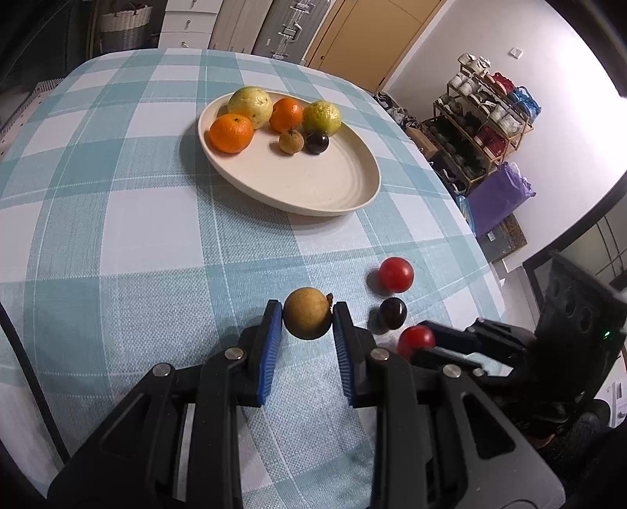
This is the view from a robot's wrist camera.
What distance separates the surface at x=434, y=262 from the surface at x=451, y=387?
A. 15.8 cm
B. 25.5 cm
B.
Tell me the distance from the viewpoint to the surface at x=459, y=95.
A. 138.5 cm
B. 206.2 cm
A.
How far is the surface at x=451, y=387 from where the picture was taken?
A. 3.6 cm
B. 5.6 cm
B.
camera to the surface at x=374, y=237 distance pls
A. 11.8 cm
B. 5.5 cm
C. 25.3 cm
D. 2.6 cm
C.
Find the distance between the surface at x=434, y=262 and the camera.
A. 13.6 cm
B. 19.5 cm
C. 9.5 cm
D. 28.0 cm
D.
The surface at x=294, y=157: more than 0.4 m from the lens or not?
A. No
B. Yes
A.
